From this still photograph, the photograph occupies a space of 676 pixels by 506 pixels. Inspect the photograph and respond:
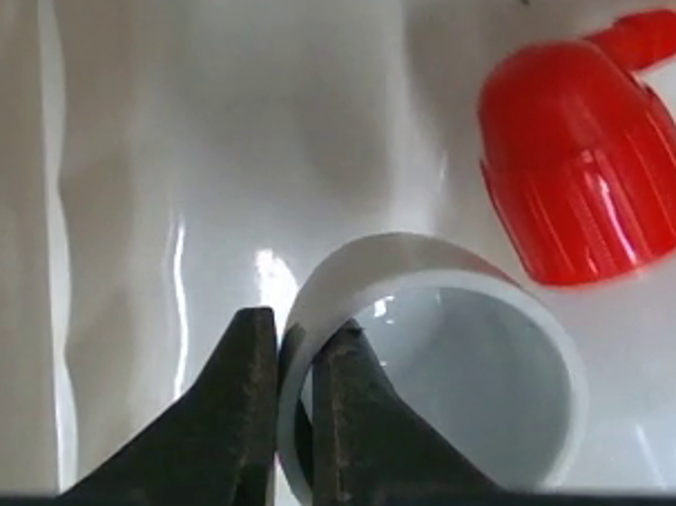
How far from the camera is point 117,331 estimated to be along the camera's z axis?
20.3cm

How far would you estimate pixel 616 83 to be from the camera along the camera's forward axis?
163 mm

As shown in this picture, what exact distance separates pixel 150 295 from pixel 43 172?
0.033 metres

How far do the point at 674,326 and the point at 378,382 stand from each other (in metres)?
0.120

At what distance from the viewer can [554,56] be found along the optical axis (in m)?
0.165

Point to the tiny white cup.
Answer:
[467, 364]

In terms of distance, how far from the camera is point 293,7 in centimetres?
18.2

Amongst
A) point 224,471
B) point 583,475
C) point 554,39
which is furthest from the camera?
point 583,475

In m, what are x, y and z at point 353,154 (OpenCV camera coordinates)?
(0.003, -0.020, 0.194)

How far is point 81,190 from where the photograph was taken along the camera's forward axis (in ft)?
0.633

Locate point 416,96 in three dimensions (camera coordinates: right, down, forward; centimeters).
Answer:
(1.5, -3.1, 19.0)

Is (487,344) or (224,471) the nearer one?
(224,471)

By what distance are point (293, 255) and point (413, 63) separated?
0.152 feet

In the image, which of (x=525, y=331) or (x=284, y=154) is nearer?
(x=525, y=331)

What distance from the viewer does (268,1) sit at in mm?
182

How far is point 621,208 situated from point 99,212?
10.1 centimetres

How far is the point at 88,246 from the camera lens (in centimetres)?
19.7

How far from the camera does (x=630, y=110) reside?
16.1cm
